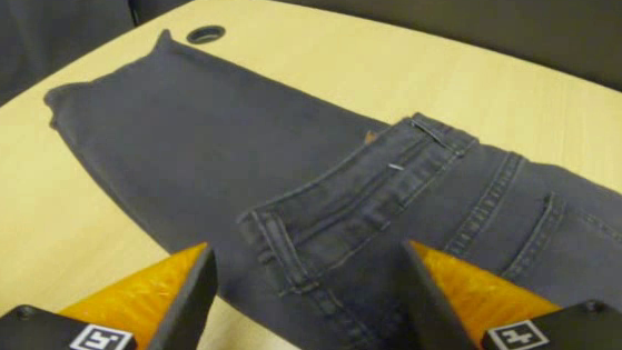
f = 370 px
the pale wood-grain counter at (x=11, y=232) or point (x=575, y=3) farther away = point (x=575, y=3)
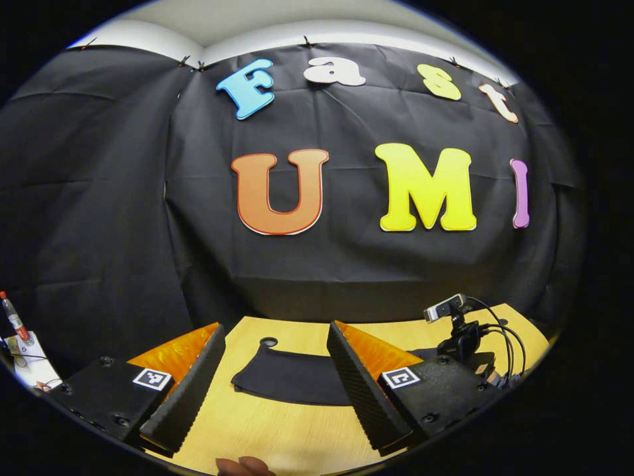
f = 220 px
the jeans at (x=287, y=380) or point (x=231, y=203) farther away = point (x=231, y=203)
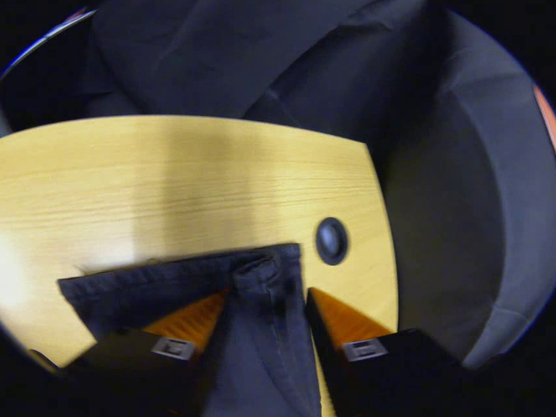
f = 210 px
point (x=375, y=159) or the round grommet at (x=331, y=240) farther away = point (x=375, y=159)
